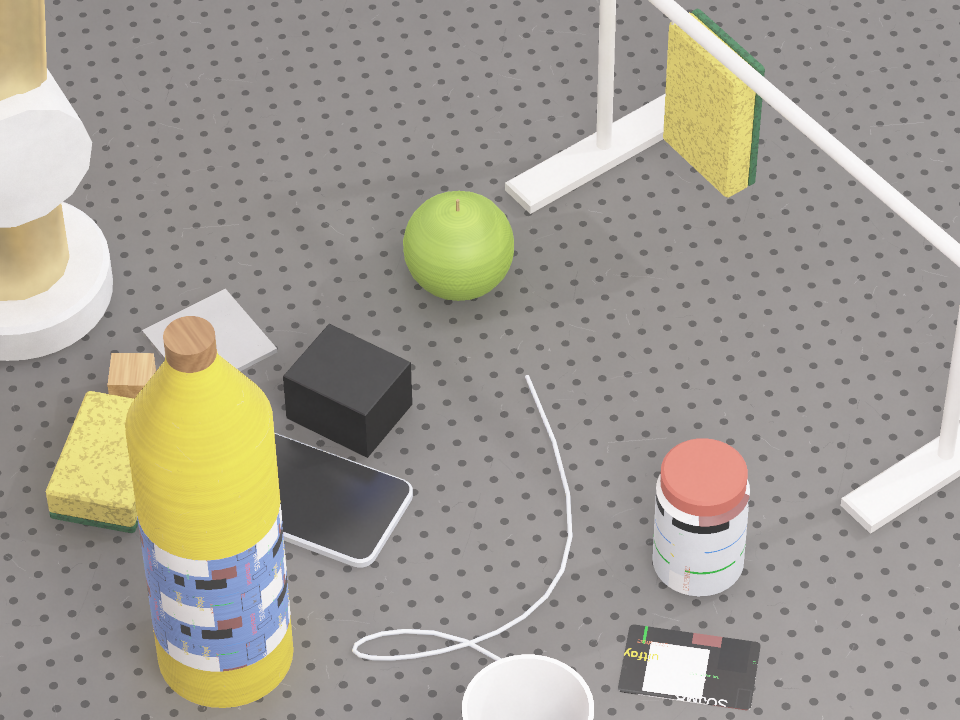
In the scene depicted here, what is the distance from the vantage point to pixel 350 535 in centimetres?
217.6

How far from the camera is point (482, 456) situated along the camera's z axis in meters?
2.23

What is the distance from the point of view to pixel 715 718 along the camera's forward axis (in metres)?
2.09

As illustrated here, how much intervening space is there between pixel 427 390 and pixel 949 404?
0.36 metres

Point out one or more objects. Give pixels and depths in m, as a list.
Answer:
- jar [701, 517]: 2.087 m

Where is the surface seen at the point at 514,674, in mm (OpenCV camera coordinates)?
(21, 193, 2009)

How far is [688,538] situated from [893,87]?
0.51 metres

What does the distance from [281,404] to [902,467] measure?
42.7 centimetres

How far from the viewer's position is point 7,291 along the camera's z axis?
227.2cm

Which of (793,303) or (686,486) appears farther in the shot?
(793,303)

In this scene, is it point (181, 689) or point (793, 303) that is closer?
point (181, 689)

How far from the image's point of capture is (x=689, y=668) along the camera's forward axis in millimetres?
2112

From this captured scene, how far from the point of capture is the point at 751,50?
248.7 cm

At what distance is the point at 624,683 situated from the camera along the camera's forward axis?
2105 millimetres

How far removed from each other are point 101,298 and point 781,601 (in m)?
0.53

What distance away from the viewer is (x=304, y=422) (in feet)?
7.36

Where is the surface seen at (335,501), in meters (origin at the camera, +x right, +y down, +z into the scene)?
(-0.097, 0.095, 2.195)

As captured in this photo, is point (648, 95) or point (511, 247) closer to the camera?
point (511, 247)
